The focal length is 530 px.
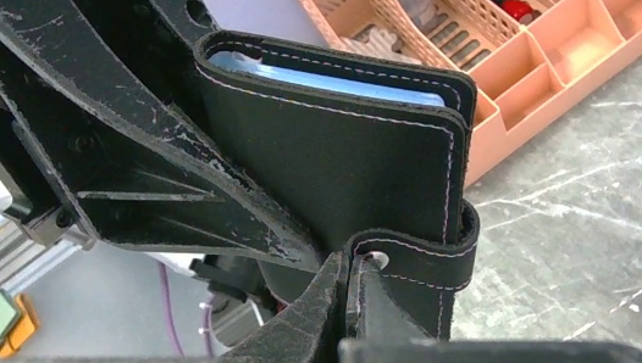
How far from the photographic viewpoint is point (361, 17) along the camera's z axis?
75.8cm

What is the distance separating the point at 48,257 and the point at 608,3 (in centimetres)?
86.7

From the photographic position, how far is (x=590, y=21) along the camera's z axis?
57.3 cm

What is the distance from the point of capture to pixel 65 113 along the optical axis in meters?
0.16

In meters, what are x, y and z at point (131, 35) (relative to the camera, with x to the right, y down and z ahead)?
(-0.056, -0.043, 0.165)

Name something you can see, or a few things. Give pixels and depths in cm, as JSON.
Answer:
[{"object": "wallet", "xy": [337, 167], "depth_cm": 13.3}]

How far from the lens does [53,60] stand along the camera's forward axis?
13.7cm

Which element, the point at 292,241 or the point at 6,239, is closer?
the point at 292,241

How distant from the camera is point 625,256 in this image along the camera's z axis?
0.48 m

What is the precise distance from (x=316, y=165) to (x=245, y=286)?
1.360ft

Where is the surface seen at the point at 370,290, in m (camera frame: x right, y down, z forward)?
(0.010, 0.023, 0.109)

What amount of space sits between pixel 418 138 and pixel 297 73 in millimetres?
38

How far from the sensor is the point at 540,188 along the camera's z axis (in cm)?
55.5

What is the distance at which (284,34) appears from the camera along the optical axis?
2.482 feet

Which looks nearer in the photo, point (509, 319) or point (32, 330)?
point (509, 319)

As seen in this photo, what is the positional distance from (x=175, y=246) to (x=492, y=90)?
1.573ft

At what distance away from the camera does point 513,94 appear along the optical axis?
0.56 m

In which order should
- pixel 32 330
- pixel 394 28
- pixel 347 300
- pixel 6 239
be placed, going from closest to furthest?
pixel 347 300 → pixel 394 28 → pixel 32 330 → pixel 6 239
